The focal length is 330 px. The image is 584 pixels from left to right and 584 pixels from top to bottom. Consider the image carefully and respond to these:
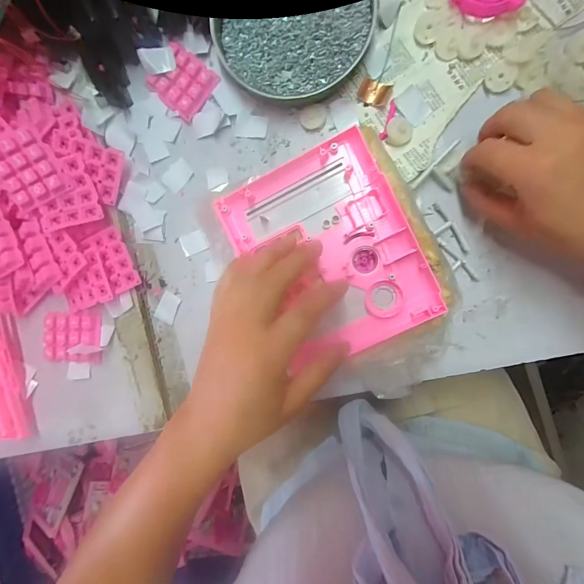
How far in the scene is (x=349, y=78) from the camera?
29.7 centimetres

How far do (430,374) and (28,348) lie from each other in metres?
0.41

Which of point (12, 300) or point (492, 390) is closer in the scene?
point (12, 300)

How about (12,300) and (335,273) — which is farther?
(12,300)

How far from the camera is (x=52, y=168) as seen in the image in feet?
0.96

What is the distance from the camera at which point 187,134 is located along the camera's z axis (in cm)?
32.1

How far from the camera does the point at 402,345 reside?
0.27 meters

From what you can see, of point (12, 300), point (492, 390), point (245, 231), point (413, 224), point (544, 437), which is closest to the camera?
point (413, 224)

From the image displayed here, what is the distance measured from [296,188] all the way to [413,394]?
0.25 meters

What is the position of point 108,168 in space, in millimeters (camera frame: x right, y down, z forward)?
(-169, -114, 308)

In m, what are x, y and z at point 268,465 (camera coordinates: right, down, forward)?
(-0.027, 0.201, 0.386)

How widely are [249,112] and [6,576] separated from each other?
1268 mm

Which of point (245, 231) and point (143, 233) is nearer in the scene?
point (245, 231)

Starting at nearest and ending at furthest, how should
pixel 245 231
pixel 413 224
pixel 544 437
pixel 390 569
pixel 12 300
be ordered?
pixel 390 569 < pixel 413 224 < pixel 245 231 < pixel 12 300 < pixel 544 437

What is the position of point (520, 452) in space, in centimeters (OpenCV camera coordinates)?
(23.0, 16.2, 33.6)

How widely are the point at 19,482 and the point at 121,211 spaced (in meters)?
1.01

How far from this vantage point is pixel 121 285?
319mm

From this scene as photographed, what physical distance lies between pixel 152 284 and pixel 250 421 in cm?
18.8

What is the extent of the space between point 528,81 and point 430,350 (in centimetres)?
24.0

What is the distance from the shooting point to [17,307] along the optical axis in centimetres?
32.8

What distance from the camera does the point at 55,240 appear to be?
0.997ft

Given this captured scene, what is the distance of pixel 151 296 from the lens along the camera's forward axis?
1.101 ft

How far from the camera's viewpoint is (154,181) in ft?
1.07
